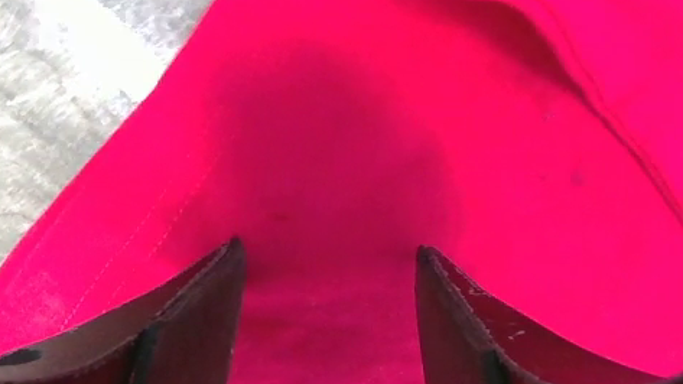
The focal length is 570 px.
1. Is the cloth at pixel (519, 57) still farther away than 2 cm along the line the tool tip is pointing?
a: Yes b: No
a
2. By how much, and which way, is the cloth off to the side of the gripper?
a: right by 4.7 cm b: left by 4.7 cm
a
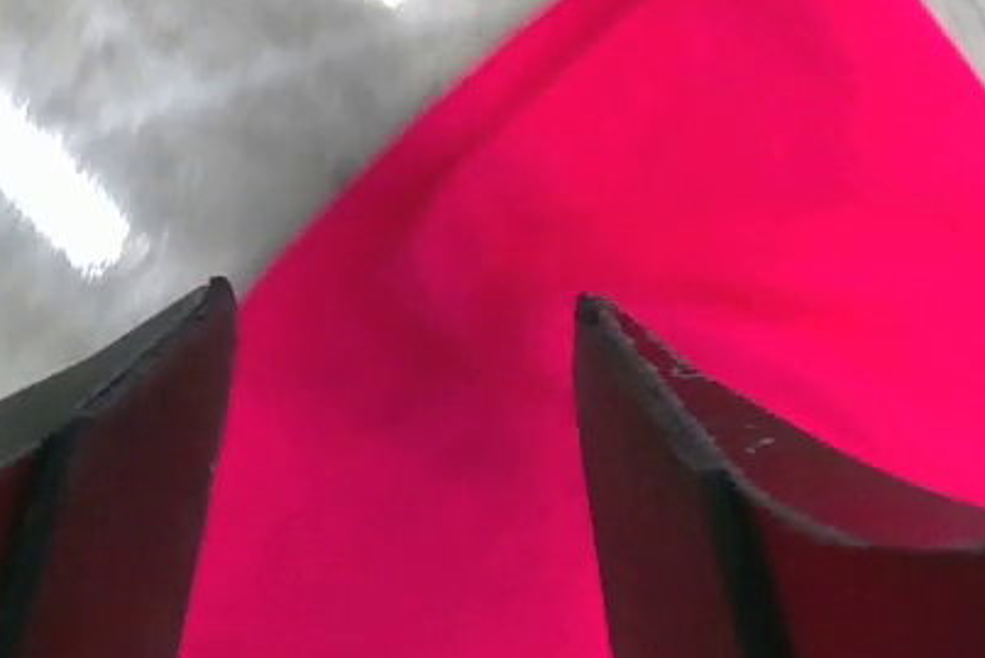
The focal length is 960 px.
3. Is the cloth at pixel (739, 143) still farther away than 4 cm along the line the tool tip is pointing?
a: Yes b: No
a
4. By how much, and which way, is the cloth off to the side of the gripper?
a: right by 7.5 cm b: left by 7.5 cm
a
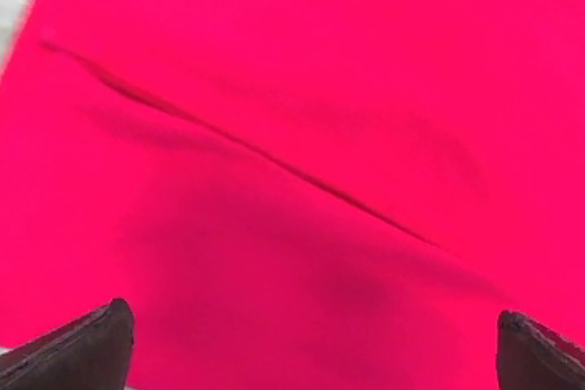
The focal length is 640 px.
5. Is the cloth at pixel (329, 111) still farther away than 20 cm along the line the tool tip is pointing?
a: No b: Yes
a
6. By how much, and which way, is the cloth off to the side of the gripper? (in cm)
right by 0.2 cm
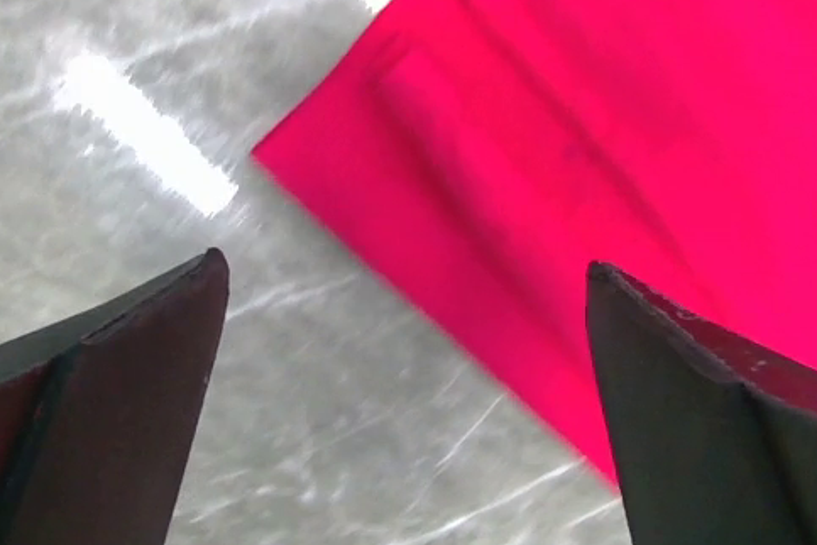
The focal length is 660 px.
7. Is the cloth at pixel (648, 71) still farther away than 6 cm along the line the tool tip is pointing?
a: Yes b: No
a
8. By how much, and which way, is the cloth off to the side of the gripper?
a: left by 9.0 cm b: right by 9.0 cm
b
